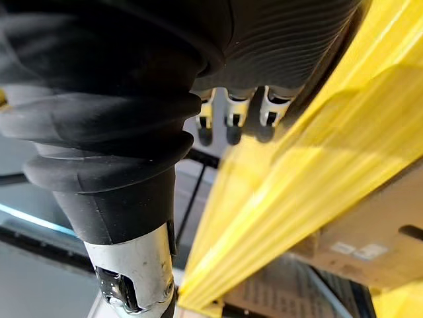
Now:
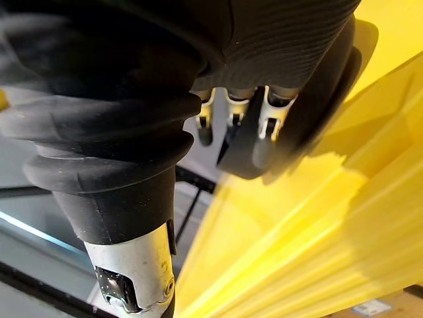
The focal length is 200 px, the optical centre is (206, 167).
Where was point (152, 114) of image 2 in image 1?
on the gripper
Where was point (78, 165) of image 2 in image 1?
on the gripper
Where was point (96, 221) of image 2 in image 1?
on the gripper
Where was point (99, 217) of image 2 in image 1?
on the gripper
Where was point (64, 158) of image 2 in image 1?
on the gripper
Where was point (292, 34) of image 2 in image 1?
on the gripper
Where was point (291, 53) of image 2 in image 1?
on the gripper
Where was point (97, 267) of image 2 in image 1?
on the gripper
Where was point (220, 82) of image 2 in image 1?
on the gripper
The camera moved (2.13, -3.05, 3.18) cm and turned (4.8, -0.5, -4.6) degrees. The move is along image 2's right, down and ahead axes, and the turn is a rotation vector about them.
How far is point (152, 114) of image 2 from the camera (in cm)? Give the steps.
Match in image 1: it moves with the camera, so can't triangulate
Estimated depth ≈ 5.3 cm
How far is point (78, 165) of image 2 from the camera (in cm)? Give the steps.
Match in image 1: it moves with the camera, so can't triangulate
Estimated depth ≈ 5.7 cm
